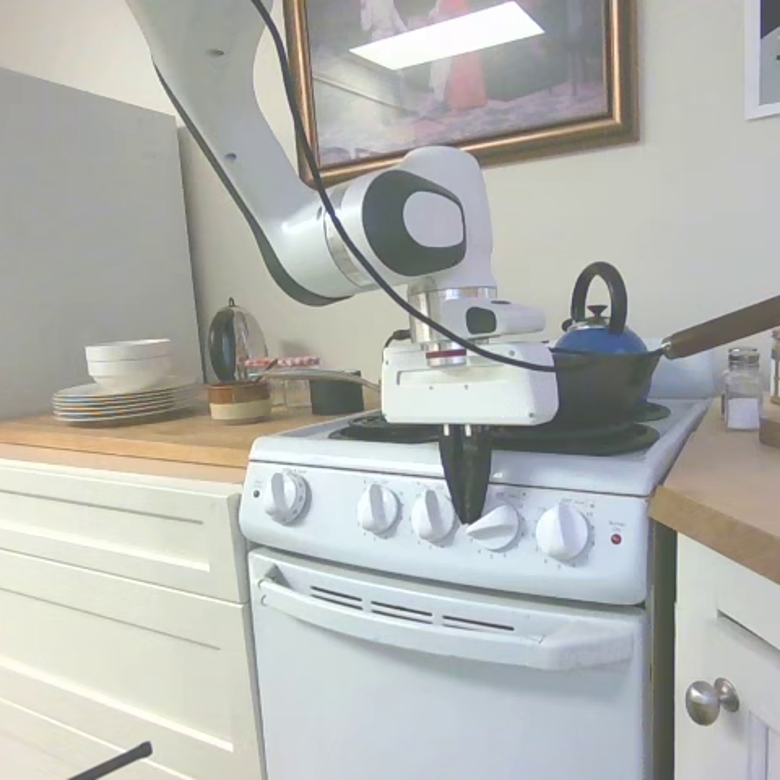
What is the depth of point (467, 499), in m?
0.616
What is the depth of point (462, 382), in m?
0.596
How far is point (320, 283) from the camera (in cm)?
55.8
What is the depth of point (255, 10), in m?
0.432
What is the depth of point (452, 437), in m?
0.620
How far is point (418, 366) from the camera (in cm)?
63.6
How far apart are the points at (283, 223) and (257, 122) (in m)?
0.082
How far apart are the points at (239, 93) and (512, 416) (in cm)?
34.3
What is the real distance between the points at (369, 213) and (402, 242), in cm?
3.3
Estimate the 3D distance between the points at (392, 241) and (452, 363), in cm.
14.6
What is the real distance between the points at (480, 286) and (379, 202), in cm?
14.0
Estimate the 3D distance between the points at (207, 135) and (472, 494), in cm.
38.2
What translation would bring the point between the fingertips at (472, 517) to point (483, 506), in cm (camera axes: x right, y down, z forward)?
1.1, -1.2, -0.4
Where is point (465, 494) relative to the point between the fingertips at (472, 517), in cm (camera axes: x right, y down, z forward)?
-0.7, -2.4, -1.3
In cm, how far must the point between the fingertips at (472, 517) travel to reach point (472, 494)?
3.1
